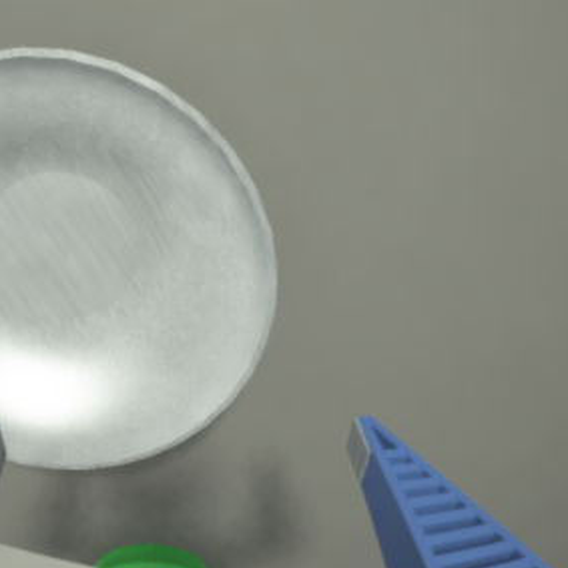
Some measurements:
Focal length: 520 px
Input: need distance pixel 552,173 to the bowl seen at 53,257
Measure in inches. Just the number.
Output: 10.6
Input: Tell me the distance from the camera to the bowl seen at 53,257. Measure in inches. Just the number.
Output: 9.1
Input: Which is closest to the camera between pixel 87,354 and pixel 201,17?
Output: pixel 201,17
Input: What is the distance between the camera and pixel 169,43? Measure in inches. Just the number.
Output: 8.0
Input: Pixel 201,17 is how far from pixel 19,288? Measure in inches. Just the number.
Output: 6.1
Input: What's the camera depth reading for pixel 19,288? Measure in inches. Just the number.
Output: 9.2
